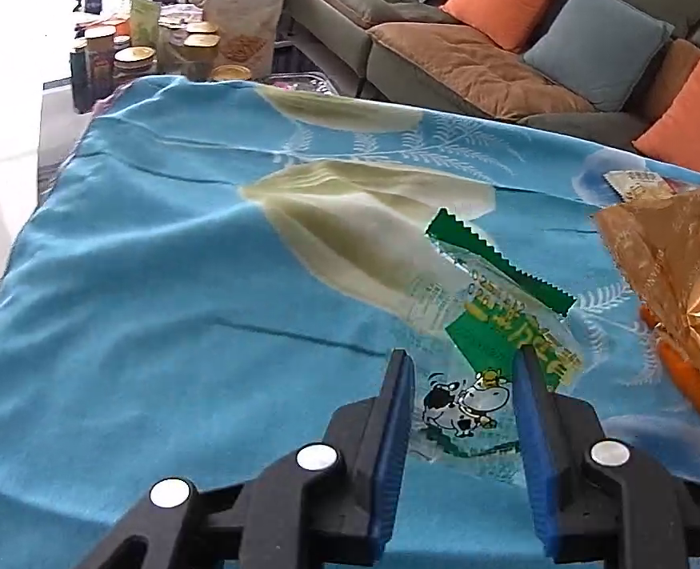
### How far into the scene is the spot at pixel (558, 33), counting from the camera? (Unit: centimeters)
132.0

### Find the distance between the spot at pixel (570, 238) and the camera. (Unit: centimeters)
29.0

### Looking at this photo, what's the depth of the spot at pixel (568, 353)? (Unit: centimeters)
12.7

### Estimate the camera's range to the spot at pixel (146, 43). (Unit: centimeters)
87.1

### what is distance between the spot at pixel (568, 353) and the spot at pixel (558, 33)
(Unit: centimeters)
156.2

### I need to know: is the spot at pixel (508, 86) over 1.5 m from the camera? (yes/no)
No.

